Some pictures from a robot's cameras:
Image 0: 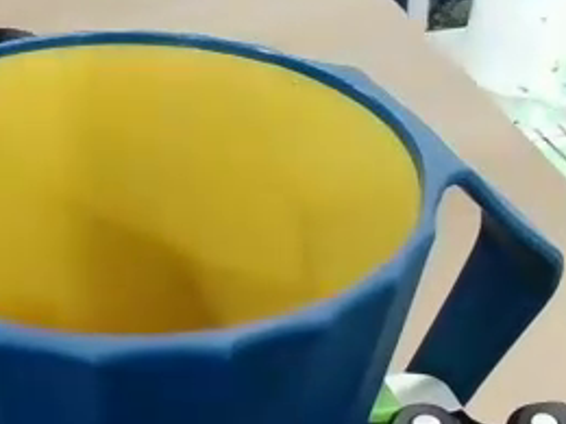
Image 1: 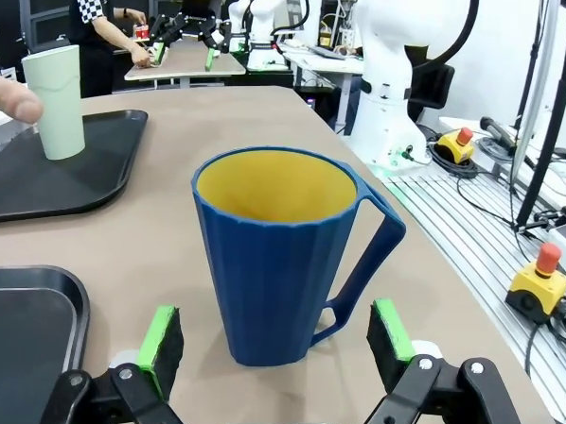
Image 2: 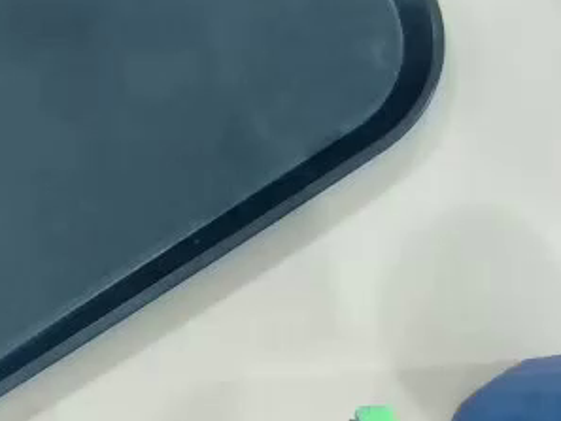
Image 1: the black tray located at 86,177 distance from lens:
0.37m
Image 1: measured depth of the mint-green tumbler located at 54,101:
0.37m
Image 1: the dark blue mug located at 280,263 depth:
0.14m
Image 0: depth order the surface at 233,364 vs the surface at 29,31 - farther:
the surface at 29,31
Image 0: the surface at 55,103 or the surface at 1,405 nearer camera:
the surface at 1,405
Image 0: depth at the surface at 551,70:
0.78m
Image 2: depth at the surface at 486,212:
0.26m
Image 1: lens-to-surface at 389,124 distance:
0.72m
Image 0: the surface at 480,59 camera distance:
0.81m
